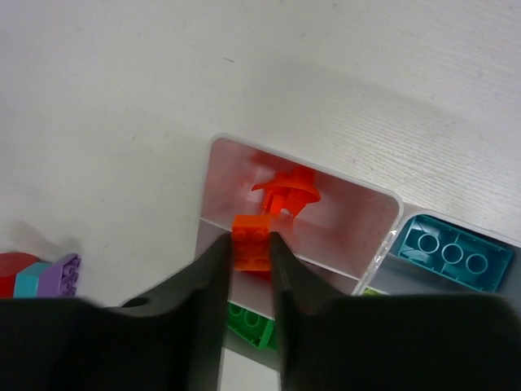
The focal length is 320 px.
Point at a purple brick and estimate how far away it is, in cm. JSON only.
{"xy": [59, 278], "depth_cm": 29.4}
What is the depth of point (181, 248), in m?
0.305
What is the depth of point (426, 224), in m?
0.207
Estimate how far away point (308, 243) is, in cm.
20.7
